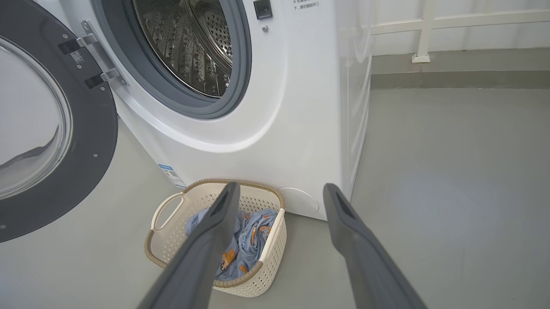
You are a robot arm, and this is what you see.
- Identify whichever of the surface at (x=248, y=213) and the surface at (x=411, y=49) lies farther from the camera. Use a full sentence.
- In terms of distance to the camera, between the surface at (x=248, y=213) and the surface at (x=411, y=49) the larger belongs to the surface at (x=411, y=49).
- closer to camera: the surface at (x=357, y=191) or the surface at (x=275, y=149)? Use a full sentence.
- When the surface at (x=357, y=191) and the surface at (x=275, y=149) are compared by distance to the camera, the closer is the surface at (x=275, y=149).
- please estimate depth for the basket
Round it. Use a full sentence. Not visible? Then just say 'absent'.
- The estimated depth of the basket from the camera is 48 centimetres.
